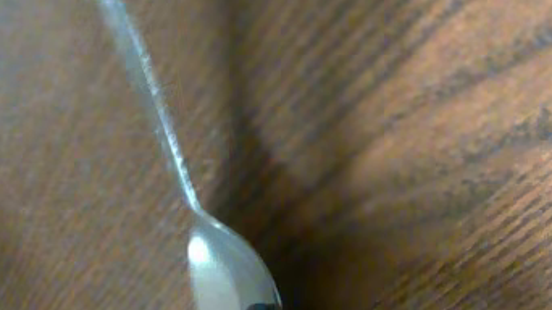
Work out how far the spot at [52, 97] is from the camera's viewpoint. 4.9in.
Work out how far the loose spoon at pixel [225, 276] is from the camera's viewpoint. 4.2in.
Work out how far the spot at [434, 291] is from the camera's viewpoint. 3.3in.
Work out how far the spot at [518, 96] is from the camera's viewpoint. 2.8in.
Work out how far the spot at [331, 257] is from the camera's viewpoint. 3.7in.
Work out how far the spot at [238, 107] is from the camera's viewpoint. 3.8in.
